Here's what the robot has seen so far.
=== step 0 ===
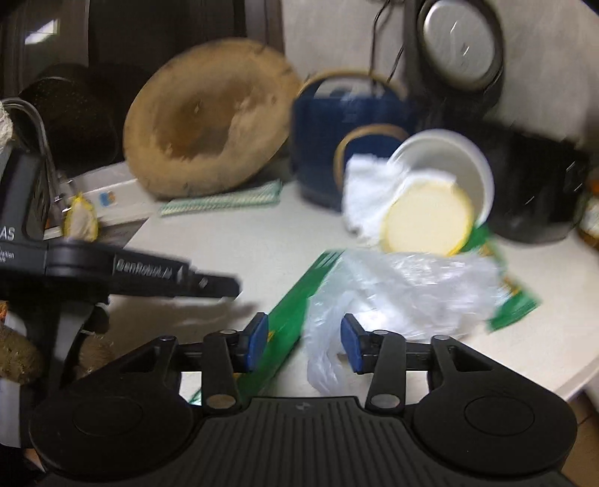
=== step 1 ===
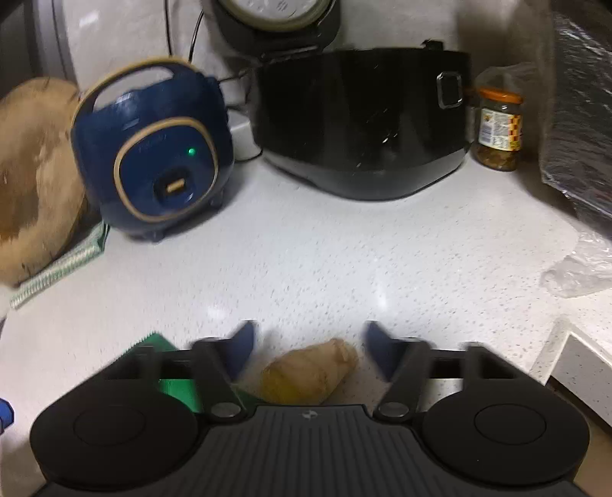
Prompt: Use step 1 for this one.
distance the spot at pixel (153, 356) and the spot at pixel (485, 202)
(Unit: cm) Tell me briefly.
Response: About 33.1 cm.

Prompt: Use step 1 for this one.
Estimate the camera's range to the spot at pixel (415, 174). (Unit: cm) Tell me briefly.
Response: Looks like 28.3 cm.

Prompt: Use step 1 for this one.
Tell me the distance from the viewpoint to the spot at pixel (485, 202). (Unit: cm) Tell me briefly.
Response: The depth is 27.2 cm.

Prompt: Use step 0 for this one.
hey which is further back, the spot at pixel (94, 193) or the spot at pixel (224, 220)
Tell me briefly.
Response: I'd go with the spot at pixel (94, 193).

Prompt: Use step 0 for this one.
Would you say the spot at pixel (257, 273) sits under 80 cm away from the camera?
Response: Yes

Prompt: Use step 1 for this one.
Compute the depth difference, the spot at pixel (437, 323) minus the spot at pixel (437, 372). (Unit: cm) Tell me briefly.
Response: The spot at pixel (437, 323) is 9.5 cm farther back.

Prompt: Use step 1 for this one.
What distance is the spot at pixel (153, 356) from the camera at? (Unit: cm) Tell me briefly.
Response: I'd estimate 7.2 cm.

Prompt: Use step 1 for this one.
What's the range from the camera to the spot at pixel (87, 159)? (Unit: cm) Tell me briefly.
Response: Roughly 23.3 cm from the viewpoint.

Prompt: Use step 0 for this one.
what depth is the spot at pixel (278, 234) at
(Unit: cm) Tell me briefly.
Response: The depth is 38.5 cm.

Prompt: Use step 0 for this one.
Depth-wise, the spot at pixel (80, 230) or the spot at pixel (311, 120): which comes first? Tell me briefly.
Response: The spot at pixel (311, 120), by the look of it.

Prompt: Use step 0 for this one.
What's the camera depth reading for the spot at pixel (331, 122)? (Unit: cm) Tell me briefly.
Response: Estimated at 34.7 cm.

